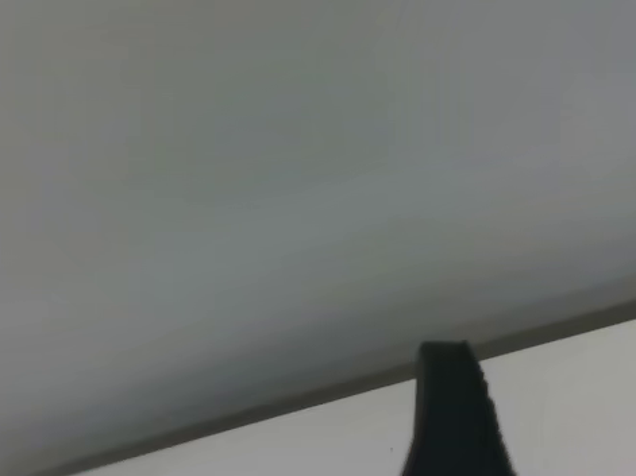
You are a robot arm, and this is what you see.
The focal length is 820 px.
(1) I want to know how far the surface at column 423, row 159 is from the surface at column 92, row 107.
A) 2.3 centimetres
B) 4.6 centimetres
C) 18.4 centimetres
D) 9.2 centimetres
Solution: C
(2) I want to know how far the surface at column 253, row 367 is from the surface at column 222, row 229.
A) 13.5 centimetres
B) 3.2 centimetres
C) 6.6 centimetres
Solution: A
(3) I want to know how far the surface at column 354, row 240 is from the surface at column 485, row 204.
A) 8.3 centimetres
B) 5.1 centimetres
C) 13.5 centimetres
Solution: A
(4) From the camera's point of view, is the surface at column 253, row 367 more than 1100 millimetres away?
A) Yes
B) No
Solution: B
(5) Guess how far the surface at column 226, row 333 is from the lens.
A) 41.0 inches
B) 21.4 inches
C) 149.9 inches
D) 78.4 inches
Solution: B
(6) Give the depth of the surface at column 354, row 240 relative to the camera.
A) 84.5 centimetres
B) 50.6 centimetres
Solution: B
